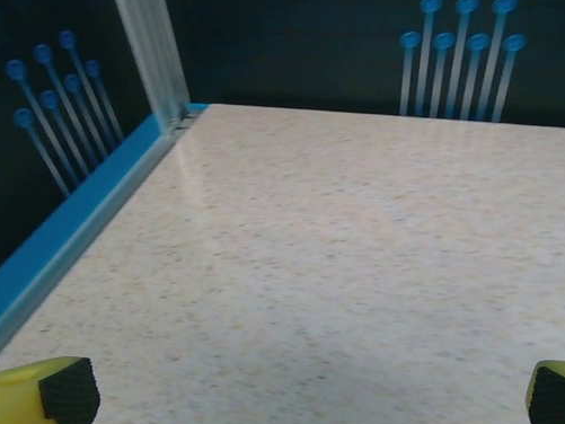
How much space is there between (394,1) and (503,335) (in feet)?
1.199

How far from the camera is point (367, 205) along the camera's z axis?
1.371 feet

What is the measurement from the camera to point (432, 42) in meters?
0.491

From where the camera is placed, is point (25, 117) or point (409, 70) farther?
point (409, 70)

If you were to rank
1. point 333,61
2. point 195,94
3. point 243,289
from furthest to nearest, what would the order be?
point 195,94, point 333,61, point 243,289

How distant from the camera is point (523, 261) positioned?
346 mm

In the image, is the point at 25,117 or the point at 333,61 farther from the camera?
the point at 333,61

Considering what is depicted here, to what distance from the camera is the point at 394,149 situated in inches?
19.09

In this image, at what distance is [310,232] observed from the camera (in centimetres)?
39.7

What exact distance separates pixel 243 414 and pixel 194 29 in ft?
1.553

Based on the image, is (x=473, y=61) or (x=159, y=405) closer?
(x=159, y=405)

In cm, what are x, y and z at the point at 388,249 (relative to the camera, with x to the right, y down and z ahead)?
(9.1, 3.2, 37.1)

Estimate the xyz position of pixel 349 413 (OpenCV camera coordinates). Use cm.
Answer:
(4.2, 12.6, 27.0)

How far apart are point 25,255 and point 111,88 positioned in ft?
0.723

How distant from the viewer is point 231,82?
0.605 m

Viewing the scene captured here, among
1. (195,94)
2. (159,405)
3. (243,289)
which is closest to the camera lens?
(159,405)

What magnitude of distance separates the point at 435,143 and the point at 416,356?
10.68 inches

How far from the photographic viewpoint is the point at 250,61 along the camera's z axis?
575 mm

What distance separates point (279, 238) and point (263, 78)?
0.275 m

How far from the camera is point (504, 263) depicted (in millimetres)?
346

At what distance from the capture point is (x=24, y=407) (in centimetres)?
7.4

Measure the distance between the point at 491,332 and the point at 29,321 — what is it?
35.3 cm

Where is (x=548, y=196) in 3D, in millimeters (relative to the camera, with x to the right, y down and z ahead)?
(251, -14, 401)
